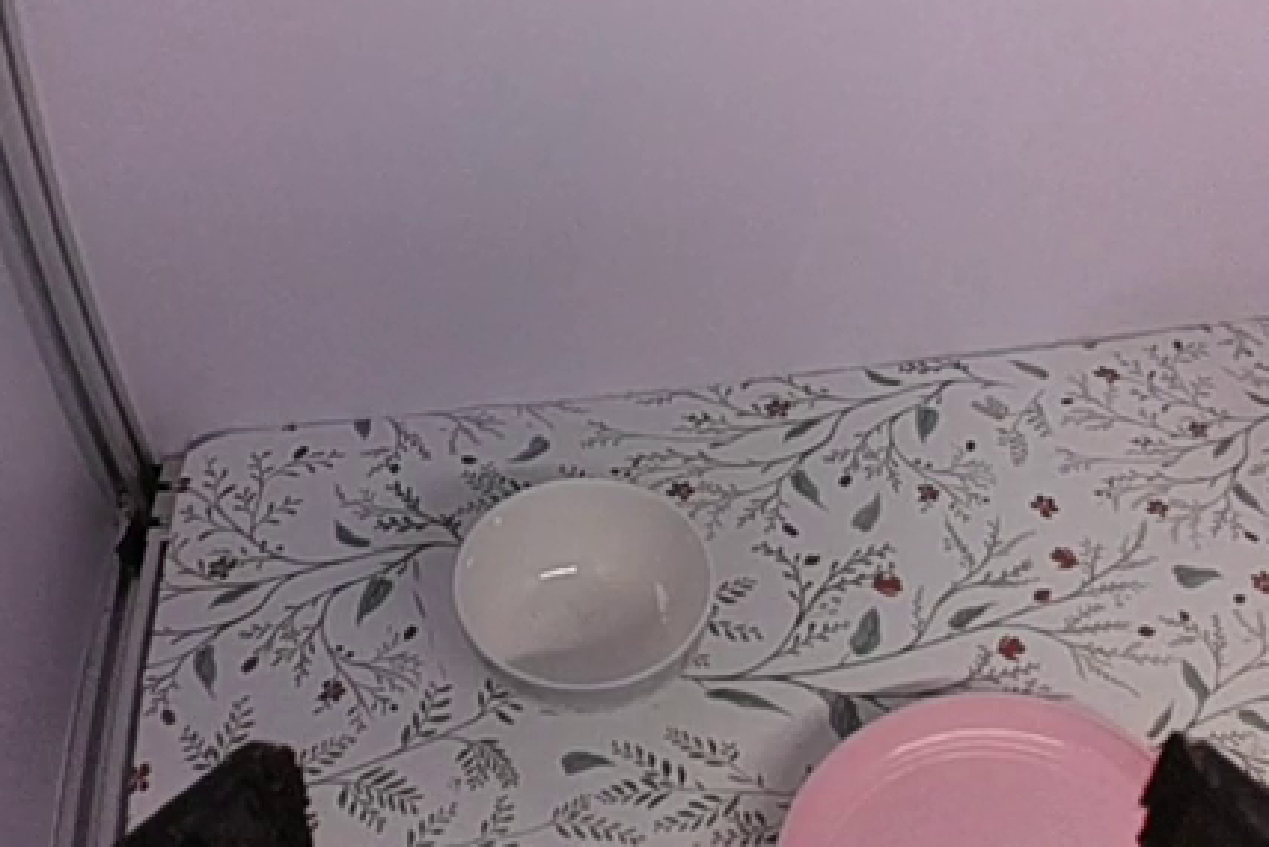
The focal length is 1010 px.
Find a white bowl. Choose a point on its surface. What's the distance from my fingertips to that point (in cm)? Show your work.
Where the fingertips would meet: pixel (725, 811), depth ≈ 9.4 cm
White bowl: pixel (583, 578), depth ≈ 47.2 cm
Forward = object depth - fingertip depth = 47.2 - 9.4 = 37.8 cm
Right of the fingertips ≈ -6.7 cm
Down from the fingertips ≈ 8.2 cm
Total distance = √(forward² + right² + down²) = √(37.8² + (-6.7)² + 8.2²) = 39.3 cm
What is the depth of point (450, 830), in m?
0.385
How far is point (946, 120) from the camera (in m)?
0.558
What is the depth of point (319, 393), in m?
0.570
